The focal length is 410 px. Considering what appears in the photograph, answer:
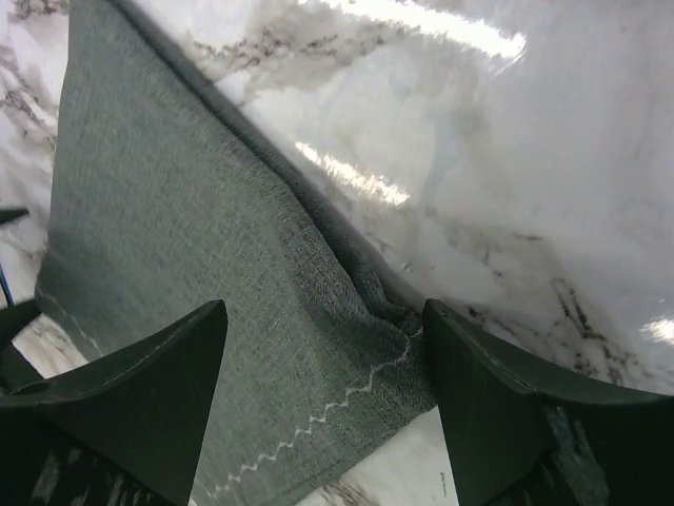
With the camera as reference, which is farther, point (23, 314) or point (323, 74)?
point (23, 314)

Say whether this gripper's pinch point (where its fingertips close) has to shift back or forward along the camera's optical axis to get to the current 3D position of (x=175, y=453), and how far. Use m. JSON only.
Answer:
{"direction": "back", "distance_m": 0.045}

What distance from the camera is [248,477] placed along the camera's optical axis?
0.256 metres

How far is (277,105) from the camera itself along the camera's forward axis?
0.160 m

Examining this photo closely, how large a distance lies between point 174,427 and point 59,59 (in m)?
0.231

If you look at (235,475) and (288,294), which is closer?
(288,294)

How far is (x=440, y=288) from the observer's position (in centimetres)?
14.7

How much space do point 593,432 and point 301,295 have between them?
13.0 centimetres

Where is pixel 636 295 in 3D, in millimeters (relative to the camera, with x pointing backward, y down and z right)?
(-115, 11, 83)

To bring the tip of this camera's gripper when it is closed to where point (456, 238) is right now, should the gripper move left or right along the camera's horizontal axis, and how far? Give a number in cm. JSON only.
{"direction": "right", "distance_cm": 4.5}

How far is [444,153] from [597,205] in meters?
0.046

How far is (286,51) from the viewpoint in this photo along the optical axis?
150 mm

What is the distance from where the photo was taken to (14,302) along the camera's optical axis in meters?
0.413

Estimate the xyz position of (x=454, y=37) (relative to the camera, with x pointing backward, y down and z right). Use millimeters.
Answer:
(-119, -63, 33)

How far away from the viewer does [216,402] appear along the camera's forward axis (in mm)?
244

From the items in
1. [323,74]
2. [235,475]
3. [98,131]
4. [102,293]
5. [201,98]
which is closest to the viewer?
[323,74]

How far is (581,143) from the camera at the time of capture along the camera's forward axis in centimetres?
11.0

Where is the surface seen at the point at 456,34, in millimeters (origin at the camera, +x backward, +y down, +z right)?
(-118, -64, 34)

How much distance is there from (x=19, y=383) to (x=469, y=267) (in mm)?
585

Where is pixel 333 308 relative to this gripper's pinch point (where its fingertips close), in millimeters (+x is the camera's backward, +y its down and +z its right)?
(-14, 1, 3)

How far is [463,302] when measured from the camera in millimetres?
144

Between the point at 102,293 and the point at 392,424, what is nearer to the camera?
the point at 392,424

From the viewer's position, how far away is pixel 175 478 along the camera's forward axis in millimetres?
104

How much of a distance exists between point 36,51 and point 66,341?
0.244 m

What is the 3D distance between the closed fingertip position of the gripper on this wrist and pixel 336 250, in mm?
26

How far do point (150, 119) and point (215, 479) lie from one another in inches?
9.25

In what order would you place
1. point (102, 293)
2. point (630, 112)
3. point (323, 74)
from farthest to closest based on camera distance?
point (102, 293) → point (323, 74) → point (630, 112)
